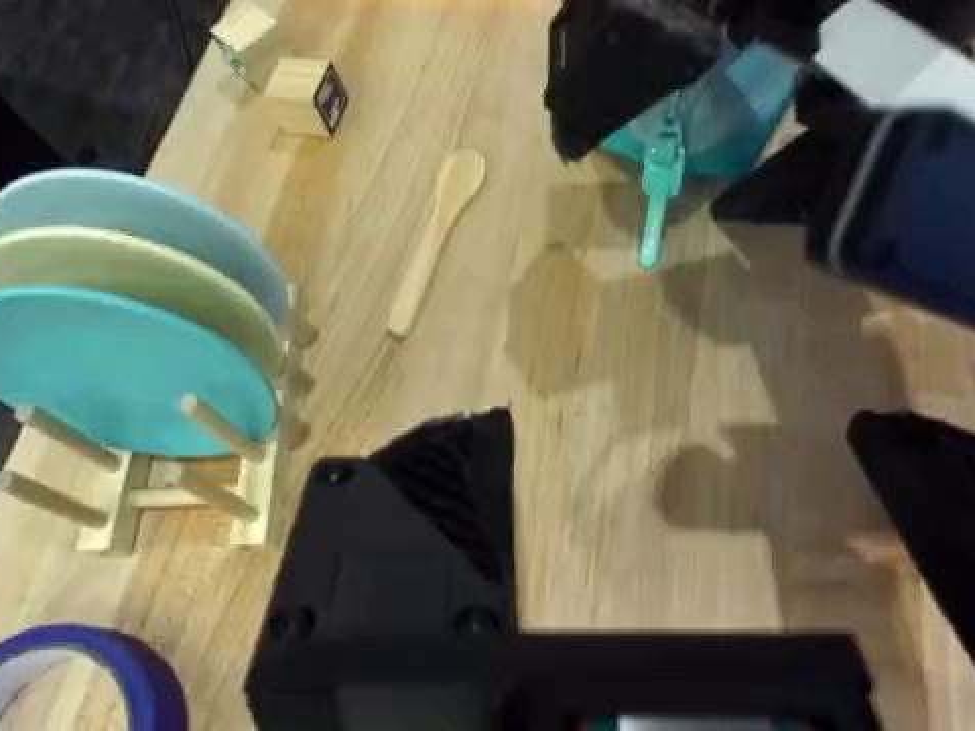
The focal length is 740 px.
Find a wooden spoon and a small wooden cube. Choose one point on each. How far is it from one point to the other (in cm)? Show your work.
Wooden spoon: at (431, 242), depth ≈ 37.1 cm
Small wooden cube: at (303, 92), depth ≈ 39.2 cm
Offset in the image plane ≈ 10.9 cm
Depth offset = 39.2 - 37.1 = 2.1 cm
Distance = sqrt(offset in the image plane^2 + depth offset^2) = sqrt(10.9^2 + 2.1^2) = 11.1 cm
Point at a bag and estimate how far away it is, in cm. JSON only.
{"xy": [736, 110], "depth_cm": 32.7}
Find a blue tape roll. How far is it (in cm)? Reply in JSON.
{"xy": [45, 681], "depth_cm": 30.7}
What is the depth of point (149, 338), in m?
0.256
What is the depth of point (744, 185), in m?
0.317
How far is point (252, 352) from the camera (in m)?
0.298
